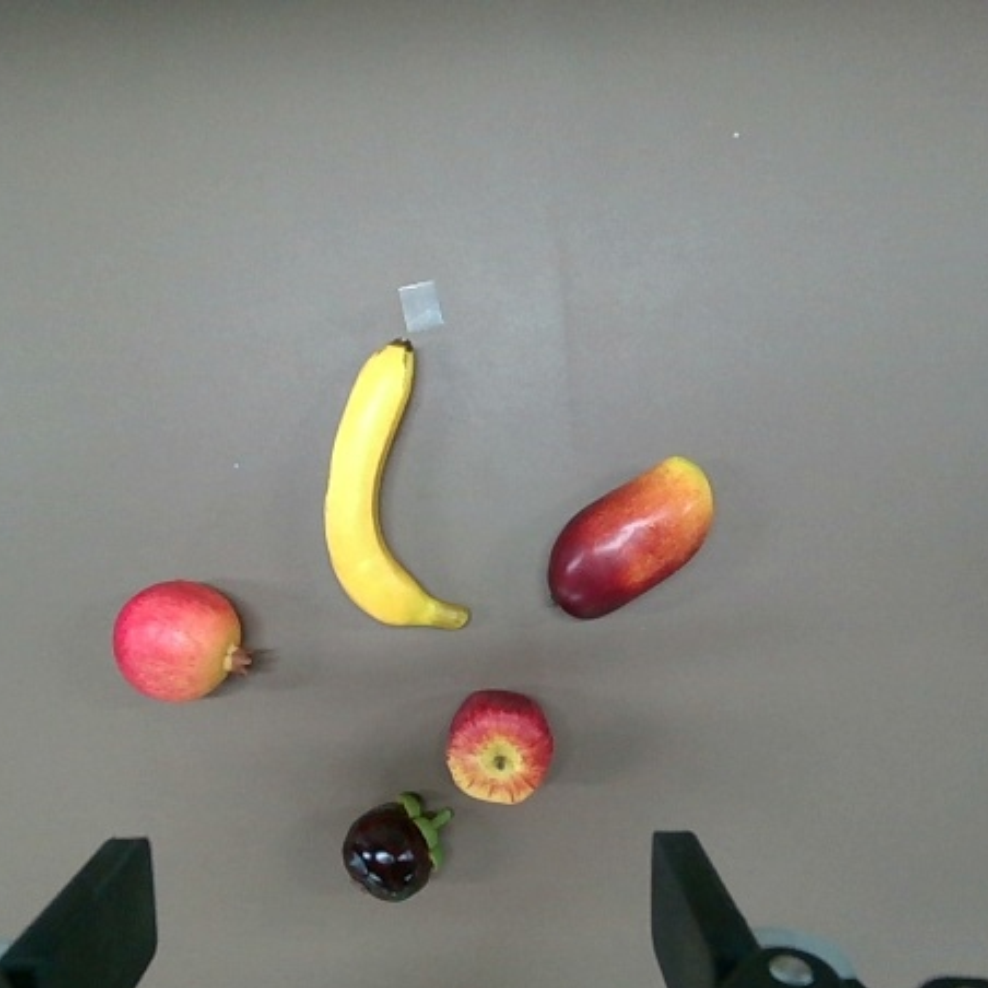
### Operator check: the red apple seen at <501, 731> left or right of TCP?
right

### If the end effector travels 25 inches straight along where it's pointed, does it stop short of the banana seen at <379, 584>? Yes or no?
No.

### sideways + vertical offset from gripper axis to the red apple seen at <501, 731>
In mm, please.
34 right, then 90 down

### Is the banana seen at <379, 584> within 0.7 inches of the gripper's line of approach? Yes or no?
No.

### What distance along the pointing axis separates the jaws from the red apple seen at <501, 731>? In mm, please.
350

